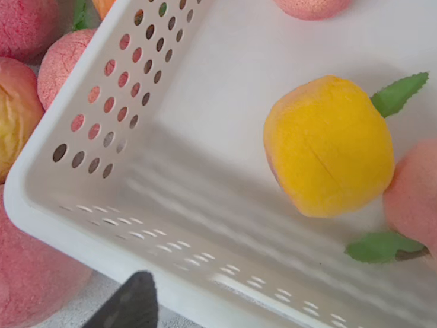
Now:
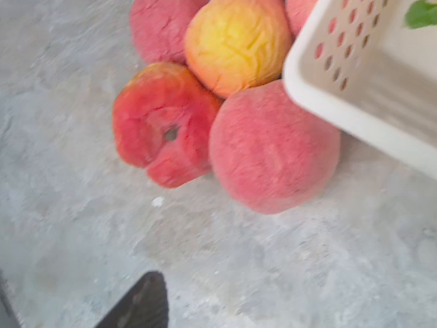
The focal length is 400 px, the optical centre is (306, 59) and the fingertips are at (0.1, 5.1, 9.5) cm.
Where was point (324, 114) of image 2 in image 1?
[48, 239]
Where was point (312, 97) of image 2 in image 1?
[37, 219]
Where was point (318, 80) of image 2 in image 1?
[47, 197]
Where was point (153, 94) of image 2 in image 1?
out of view
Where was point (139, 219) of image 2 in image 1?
out of view
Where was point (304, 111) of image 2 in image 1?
[28, 235]
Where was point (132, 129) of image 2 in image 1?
out of view
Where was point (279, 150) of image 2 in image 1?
[4, 275]
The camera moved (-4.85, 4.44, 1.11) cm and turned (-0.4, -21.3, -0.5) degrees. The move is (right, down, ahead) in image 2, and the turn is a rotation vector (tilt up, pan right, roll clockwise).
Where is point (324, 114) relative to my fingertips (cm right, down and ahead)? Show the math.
Match in image 1: (48, 239)
Lens distortion: small
Corrected for the turn = (48, 239) rotated by (0.4, 21.3, 0.5) degrees = (224, 209)
Disparity in x = 224 - 324 = -100 px
Pixels from centre = 224 - 306 = -82 px
Depth = (focal length * move right - pixels from centre * move ahead) / disparity = (400 * (-4.85) - (-82) * 1.11) / (-100) = (-1940 - (-91.02)) / (-100) = -1848.98 / (-100) = 18.5 cm
Right of the camera = (x - centre x) * depth / focal length = (324 - 306) * 18.5 / 400 = 0.8 cm
Down from the camera = (y - centre y) * depth / focal length = (114 - 59) * 18.5 / 400 = 2.5 cm
Offset = (right, down, depth) - fingertips = (0.8, 2.5, 18.5) - (0.1, 5.1, 9.5) = (0.7, -2.6, 9.0) cm
Would closing now pinch that exact spot? no
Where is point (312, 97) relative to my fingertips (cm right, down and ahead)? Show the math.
Match in image 1: (37, 219)
Lens distortion: small
Corrected for the turn = (37, 219) rotated by (0.4, 21.3, 0.5) degrees = (216, 191)
Disparity in x = 216 - 312 = -96 px
Pixels from centre = 216 - 306 = -90 px
Depth = (focal length * move right - pixels from centre * move ahead) / disparity = (400 * (-4.85) - (-90) * 1.11) / (-96) = (-1940 - (-99.9)) / (-96) = -1840.1 / (-96) = 19.2 cm
Right of the camera = (x - centre x) * depth / focal length = (312 - 306) * 19.2 / 400 = 0.3 cm
Down from the camera = (y - centre y) * depth / focal length = (97 - 59) * 19.2 / 400 = 1.8 cm
Offset = (right, down, depth) - fingertips = (0.3, 1.8, 19.2) - (0.1, 5.1, 9.5) = (0.2, -3.3, 9.7) cm
Would closing now pinch that exact spot? no
